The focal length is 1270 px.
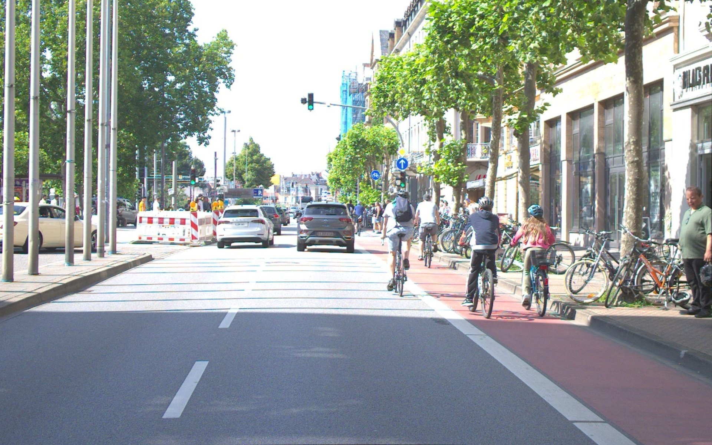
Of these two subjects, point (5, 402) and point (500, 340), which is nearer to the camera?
point (5, 402)

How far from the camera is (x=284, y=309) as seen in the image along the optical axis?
17552mm

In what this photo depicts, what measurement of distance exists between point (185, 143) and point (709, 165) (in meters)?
48.6

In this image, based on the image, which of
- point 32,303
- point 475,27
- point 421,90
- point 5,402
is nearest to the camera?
point 5,402

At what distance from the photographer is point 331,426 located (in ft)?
28.4

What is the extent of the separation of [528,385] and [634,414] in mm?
1442

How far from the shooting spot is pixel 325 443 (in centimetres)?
805

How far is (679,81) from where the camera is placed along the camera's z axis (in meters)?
32.0

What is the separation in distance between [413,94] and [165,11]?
130ft

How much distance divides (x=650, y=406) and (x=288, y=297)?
1051cm

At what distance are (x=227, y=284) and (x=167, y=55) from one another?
5744cm

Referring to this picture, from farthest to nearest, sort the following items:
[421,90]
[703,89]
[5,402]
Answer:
[421,90]
[703,89]
[5,402]

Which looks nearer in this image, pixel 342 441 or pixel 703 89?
pixel 342 441

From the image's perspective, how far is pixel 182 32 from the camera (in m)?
79.8

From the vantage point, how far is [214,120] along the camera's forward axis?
245 feet

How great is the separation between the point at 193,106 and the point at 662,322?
6147 cm

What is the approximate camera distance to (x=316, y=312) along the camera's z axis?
56.4 feet

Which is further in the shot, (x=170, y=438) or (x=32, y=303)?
(x=32, y=303)

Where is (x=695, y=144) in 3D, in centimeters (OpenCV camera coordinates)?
(822, -176, 3058)

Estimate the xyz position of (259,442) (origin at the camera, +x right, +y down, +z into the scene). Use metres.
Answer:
(-0.60, 1.42, 8.08)

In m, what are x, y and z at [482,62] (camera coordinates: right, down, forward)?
(2.96, -3.54, 29.19)

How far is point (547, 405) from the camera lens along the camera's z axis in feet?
32.3

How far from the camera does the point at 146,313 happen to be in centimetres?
1713
